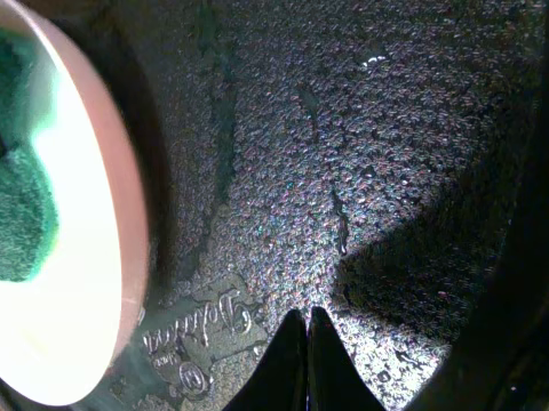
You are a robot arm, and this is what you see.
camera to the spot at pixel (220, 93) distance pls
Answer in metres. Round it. ~0.11 m
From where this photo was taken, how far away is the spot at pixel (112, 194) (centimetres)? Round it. ~12 cm
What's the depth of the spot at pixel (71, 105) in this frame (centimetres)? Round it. ~14 cm
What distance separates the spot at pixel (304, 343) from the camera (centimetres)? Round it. ~8 cm
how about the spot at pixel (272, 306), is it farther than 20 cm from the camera no
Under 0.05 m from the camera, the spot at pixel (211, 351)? no
